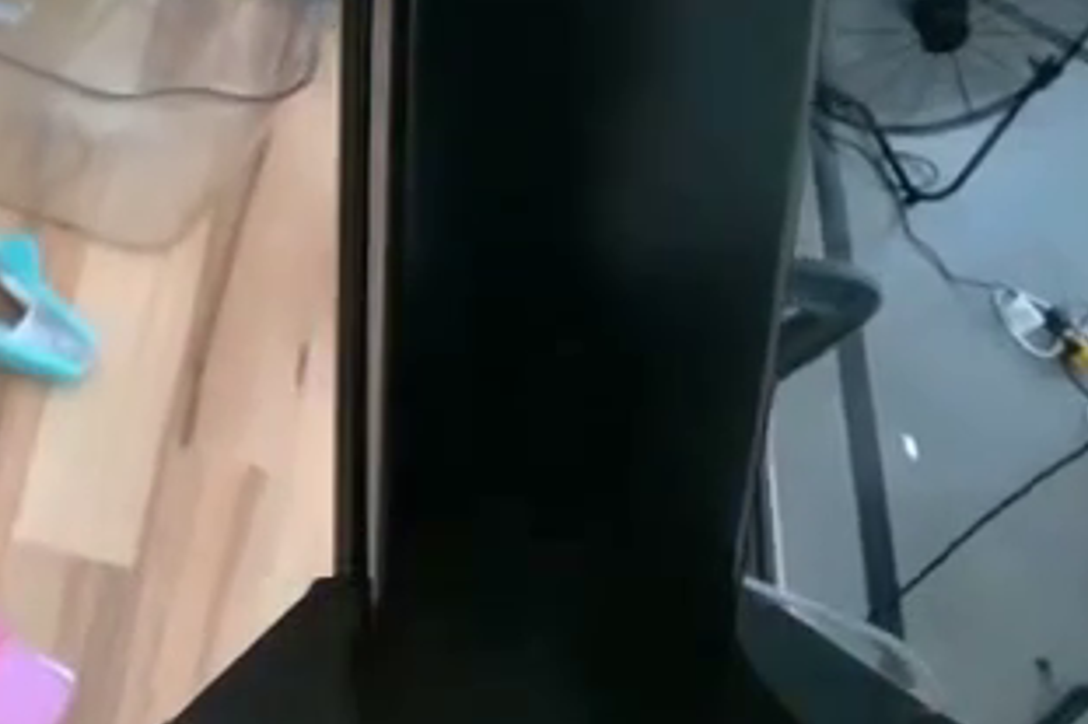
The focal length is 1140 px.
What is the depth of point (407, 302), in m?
0.076
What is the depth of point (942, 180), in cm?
238.1
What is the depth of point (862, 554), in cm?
183.8
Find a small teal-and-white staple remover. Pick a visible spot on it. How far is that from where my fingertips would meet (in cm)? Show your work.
Where the fingertips would meet: pixel (514, 623), depth: about 10.9 cm
Small teal-and-white staple remover: pixel (40, 348), depth: about 39.1 cm
Ahead = object depth - fingertip depth = 39.1 - 10.9 = 28.2 cm
Right of the fingertips: about -13.6 cm
Down from the fingertips: about -4.7 cm
Distance = sqrt(ahead^2 + right^2 + down^2) = sqrt(28.2^2 + (-13.6)^2 + (-4.7)^2) = 31.7 cm
